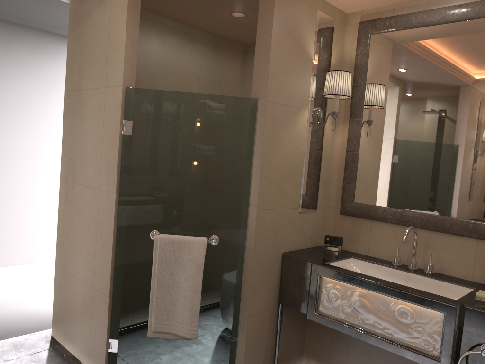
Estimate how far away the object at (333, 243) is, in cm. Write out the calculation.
Edges: (324, 242), (342, 245)
Actual span ≈ 12.4 cm
Apparent span = sqrt((342 - 324)^2 + (245 - 242)^2) = 18 px
Focal length ≈ 420 px
Depth = focal length * actual span / apparent span = 420 * 12.4 / 18 = 289.3 cm
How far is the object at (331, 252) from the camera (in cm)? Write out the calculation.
Edges: (322, 251), (338, 252)
Actual span ≈ 10.5 cm
Apparent span = sqrt((338 - 322)^2 + (252 - 251)^2) = 16 px
Depth = focal length * actual span / apparent span = 420 * 10.5 / 16 = 275.6 cm
